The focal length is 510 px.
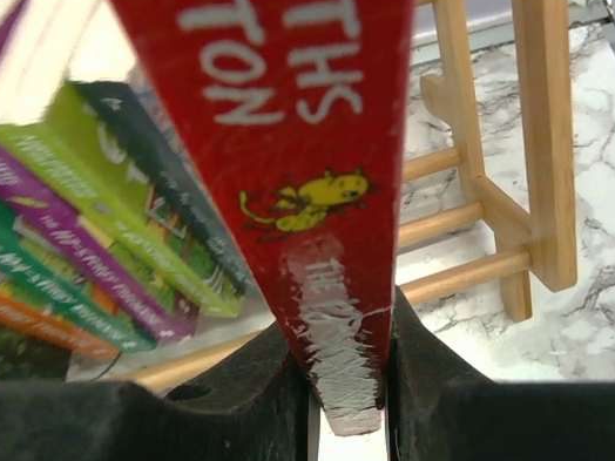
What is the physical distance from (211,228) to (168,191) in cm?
3.4

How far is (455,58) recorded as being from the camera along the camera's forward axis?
0.325 meters

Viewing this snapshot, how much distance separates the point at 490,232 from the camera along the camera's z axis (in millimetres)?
394

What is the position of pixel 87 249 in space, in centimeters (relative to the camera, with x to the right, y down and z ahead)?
(-9.8, 0.8, 24.4)

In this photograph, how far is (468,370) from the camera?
8.4cm

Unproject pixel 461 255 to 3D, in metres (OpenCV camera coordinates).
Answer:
(0.123, 0.020, 0.392)

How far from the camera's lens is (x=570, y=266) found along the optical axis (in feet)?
0.856

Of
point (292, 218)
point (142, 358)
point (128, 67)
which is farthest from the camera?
point (142, 358)

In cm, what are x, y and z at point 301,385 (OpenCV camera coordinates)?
(-0.1, 3.3, 11.0)

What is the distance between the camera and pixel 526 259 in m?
0.295

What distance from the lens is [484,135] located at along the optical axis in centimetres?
41.8

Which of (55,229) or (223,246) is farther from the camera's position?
(223,246)

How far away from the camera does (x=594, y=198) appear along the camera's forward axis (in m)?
0.391

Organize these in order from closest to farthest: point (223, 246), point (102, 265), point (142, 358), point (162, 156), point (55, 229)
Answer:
point (162, 156) → point (55, 229) → point (102, 265) → point (223, 246) → point (142, 358)

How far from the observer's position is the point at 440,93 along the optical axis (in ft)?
1.258

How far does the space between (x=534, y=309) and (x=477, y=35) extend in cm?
25.4

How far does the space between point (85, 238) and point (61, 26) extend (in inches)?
3.51

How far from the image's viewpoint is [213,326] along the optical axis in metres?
0.399

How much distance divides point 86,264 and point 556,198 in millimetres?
230

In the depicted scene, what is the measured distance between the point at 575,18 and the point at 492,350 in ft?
1.072

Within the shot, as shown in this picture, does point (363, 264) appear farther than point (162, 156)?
No

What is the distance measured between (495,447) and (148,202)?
0.214 metres
